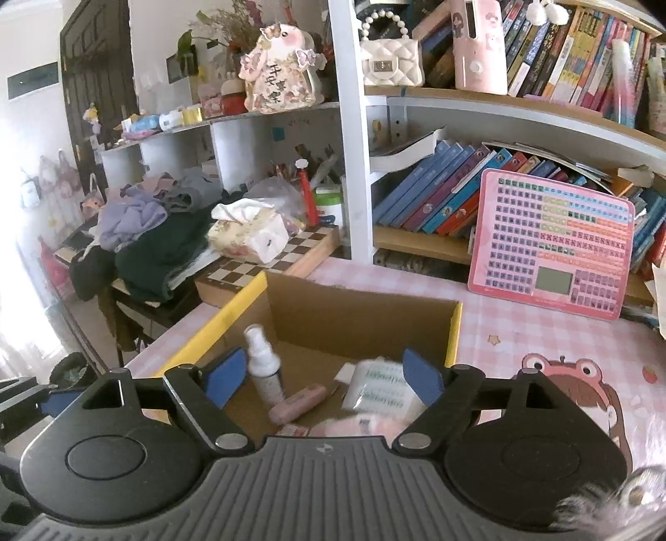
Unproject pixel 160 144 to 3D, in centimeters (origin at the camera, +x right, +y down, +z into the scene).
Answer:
(-57.7, -48.0, 94.0)

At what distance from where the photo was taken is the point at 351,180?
0.54 m

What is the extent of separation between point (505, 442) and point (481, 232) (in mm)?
495

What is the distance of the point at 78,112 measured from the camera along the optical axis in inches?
56.55

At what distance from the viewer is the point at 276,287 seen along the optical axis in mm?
387

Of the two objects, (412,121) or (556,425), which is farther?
(412,121)

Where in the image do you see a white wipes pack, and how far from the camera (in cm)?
(381, 389), 23.1 cm

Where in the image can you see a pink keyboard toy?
(550, 245)

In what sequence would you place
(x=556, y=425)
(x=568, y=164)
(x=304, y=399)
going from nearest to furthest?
(x=556, y=425), (x=304, y=399), (x=568, y=164)

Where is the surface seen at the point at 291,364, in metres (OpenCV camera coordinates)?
(-0.039, 0.115, 0.403)

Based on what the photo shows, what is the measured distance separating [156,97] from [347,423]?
55.90 inches

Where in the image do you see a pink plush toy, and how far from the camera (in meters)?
(354,427), 0.208 meters

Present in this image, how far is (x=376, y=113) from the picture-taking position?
0.61 meters

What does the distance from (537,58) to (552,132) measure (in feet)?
0.72

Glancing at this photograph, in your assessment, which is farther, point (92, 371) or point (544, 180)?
point (92, 371)

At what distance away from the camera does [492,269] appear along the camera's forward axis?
1.548ft

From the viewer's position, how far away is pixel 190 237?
1.943ft

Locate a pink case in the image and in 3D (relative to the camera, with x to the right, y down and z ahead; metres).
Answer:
(298, 403), at (-0.025, 0.136, 0.319)

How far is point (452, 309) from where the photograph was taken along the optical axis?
0.30 m

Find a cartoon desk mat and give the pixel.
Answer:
(583,387)

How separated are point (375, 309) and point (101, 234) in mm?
724

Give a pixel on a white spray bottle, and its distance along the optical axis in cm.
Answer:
[263,366], 29.6 cm

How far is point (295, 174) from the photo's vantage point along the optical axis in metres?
0.82
